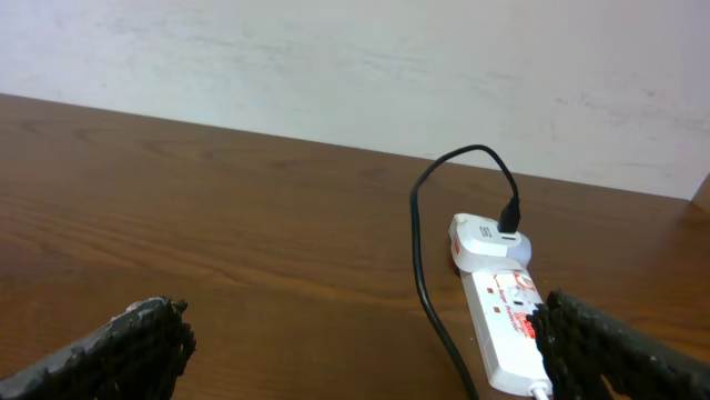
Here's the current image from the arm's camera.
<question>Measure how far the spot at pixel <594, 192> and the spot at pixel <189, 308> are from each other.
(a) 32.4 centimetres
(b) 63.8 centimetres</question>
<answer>(b) 63.8 centimetres</answer>
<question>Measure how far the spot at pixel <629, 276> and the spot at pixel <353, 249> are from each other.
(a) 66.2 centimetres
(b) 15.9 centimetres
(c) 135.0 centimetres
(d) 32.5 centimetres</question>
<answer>(d) 32.5 centimetres</answer>
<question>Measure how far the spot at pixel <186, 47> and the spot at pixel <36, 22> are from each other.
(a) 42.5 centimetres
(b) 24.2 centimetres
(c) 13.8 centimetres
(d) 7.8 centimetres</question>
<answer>(b) 24.2 centimetres</answer>
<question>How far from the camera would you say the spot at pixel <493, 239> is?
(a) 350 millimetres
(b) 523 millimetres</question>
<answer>(a) 350 millimetres</answer>
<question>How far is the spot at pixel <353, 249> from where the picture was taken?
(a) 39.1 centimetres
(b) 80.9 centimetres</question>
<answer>(a) 39.1 centimetres</answer>
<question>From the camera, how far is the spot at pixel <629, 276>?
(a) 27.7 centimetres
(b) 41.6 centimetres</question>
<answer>(b) 41.6 centimetres</answer>
